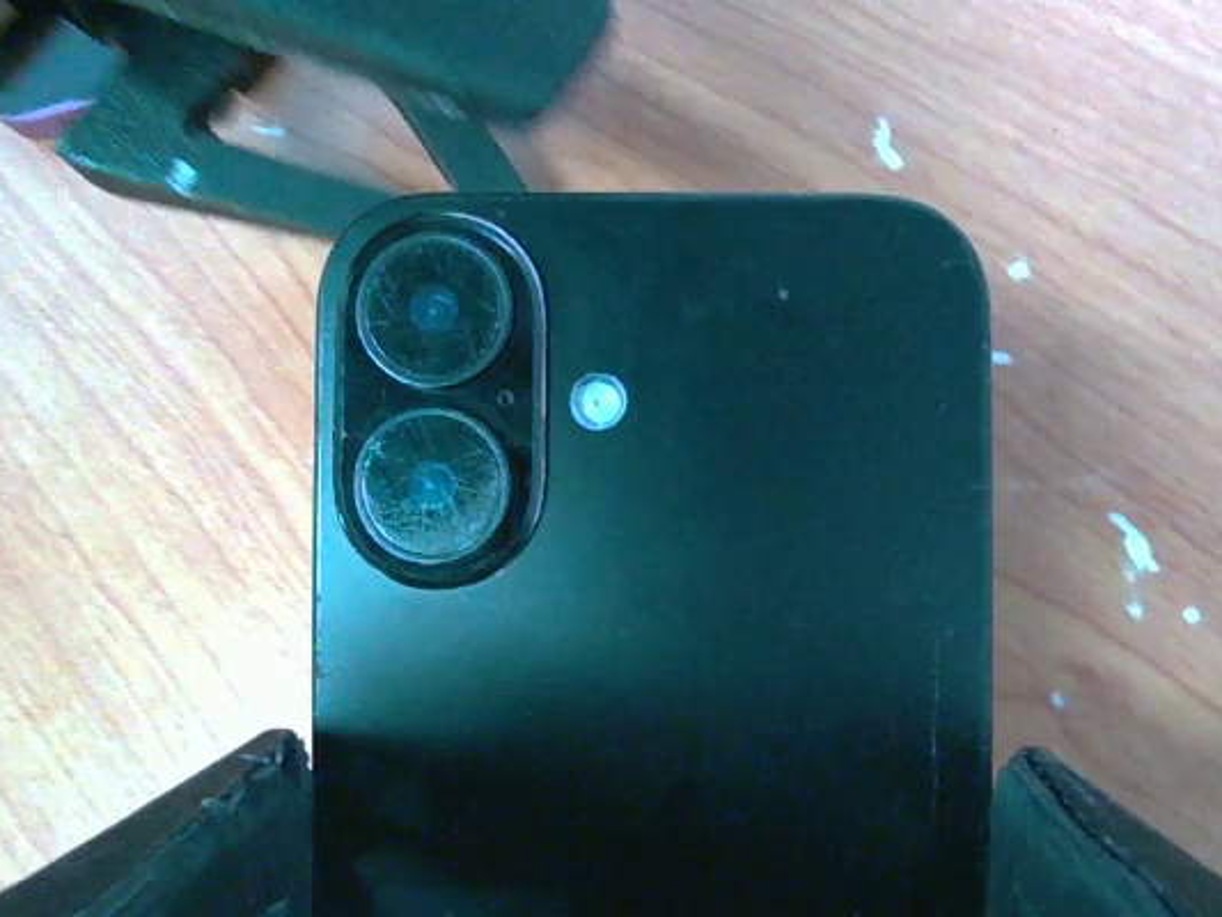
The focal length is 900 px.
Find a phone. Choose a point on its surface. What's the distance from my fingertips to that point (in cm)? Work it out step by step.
Where the fingertips would meet: pixel (654, 778), depth ≈ 9.6 cm
Phone: pixel (654, 585), depth ≈ 9.0 cm
Ahead = object depth − fingertip depth = 9.0 − 9.6 = -0.6 cm
Right of the fingertips ≈ 0.0 cm
Down from the fingertips ≈ -2.1 cm
Straight-line distance = √(ahead² + right² + down²) = √((-0.6)² + 0.0² + (-2.1)²) = 2.2 cm
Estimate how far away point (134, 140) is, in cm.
14.7
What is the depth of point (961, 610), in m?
0.09
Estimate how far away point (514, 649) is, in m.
0.09
